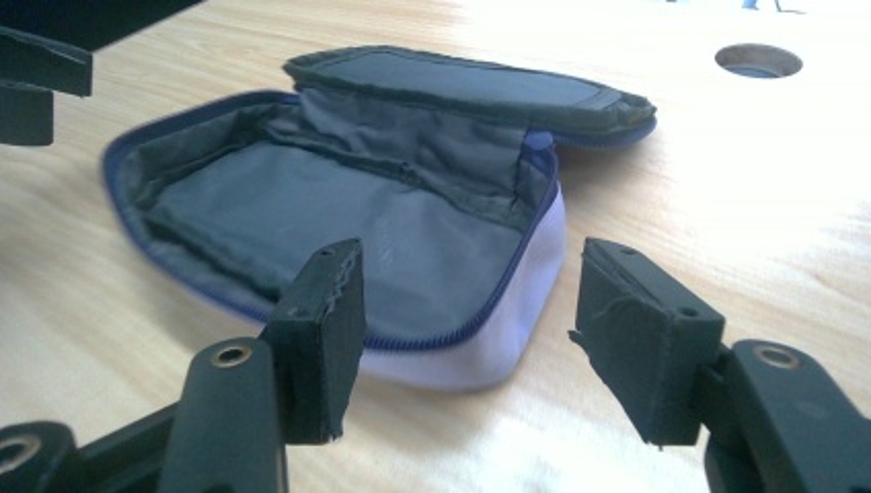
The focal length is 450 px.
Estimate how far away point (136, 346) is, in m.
0.195
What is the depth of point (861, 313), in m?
0.168
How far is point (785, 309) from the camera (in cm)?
17.3
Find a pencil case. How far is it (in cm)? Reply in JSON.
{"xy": [397, 157], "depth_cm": 24.8}
